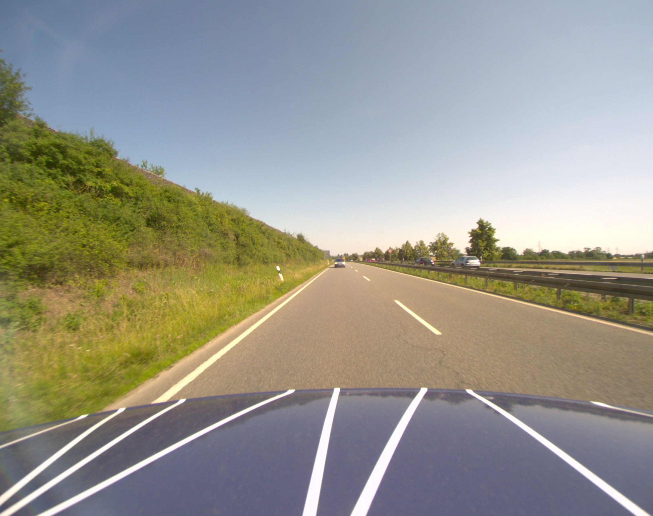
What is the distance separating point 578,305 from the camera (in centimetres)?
724

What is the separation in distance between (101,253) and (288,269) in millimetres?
22401

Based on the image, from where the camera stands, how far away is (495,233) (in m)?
40.4

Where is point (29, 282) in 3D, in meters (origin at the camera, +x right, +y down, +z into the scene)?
(-6.83, 0.55, 6.26)

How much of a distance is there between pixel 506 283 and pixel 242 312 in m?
9.80

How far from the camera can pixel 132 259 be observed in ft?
30.0

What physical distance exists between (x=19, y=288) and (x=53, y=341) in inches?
68.3

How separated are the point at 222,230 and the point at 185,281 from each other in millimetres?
6761

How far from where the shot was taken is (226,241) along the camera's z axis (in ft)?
58.0

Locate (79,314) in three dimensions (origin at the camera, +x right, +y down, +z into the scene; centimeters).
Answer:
(-581, 134, 635)

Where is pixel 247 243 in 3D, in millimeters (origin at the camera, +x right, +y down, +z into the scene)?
(-5225, -980, 17604)

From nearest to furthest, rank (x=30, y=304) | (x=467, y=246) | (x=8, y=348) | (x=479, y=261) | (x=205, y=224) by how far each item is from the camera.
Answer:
(x=8, y=348) → (x=30, y=304) → (x=205, y=224) → (x=479, y=261) → (x=467, y=246)

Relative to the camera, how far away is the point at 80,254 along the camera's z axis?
701 cm

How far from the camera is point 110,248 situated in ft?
26.4

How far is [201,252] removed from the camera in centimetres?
1345

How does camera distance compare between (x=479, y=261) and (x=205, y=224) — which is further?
(x=479, y=261)

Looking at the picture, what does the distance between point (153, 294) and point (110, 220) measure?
9.92ft

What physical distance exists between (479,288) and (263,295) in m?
9.72

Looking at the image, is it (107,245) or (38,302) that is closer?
(38,302)

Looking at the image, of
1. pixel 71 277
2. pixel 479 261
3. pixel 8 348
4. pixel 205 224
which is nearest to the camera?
pixel 8 348

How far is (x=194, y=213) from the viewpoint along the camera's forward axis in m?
15.0

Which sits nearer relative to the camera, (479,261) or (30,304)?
(30,304)

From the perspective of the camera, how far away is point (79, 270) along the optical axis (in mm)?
7366
